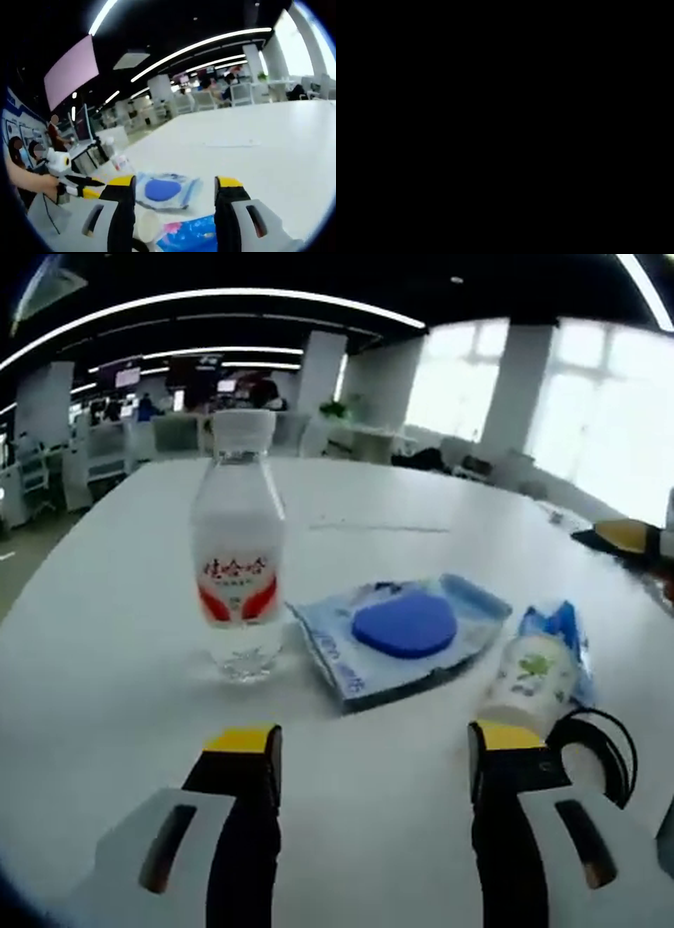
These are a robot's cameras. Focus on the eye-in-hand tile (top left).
### Please give distance of the spot at pixel (x=121, y=167) from the pouch at pixel (x=166, y=190).
[A] 16cm
[B] 11cm
[A]

### How far would I have to move to get from the spot at pixel (x=116, y=124) to the spot at pixel (x=198, y=56) in a straight line?
[A] 278cm
[B] 510cm
[B]

### What is the distance between the spot at pixel (x=207, y=41) and the spot at pixel (x=218, y=211), measured point to point?
[A] 1495cm
[B] 421cm
[C] 2818cm
[D] 793cm
[B]

### Give me the range from the camera to the pouch at pixel (x=166, y=190).
[A] 18cm
[B] 26cm
[C] 12cm
[B]

### How far are the spot at pixel (x=245, y=66) and the spot at pixel (x=176, y=162) from each other?
[A] 574cm
[B] 363cm
[A]

### Report the depth value at the spot at pixel (x=176, y=162).
[A] 71cm
[B] 39cm
[B]

### What's the camera's distance to the spot at pixel (x=116, y=124)?
[A] 691cm
[B] 485cm
[B]

### checking depth order, the spot at pixel (x=245, y=66) or the spot at pixel (x=121, y=167) nearer the camera?
[A] the spot at pixel (x=245, y=66)
[B] the spot at pixel (x=121, y=167)
[B]

